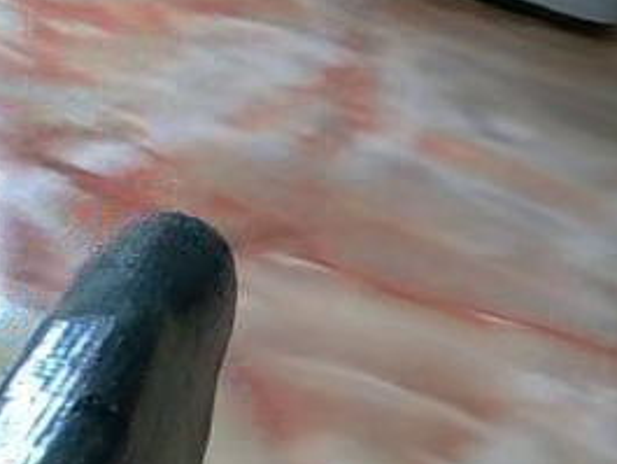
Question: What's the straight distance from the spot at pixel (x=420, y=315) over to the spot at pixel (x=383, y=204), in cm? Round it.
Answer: Approx. 6 cm

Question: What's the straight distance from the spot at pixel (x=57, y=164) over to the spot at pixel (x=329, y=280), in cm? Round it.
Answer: Approx. 10 cm

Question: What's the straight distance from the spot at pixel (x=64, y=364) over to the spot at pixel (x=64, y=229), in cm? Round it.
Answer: Approx. 22 cm

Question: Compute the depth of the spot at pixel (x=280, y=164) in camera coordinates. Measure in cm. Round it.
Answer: Approx. 35 cm

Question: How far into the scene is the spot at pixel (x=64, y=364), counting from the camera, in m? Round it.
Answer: Approx. 0.07 m

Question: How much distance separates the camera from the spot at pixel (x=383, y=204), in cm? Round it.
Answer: Approx. 34 cm

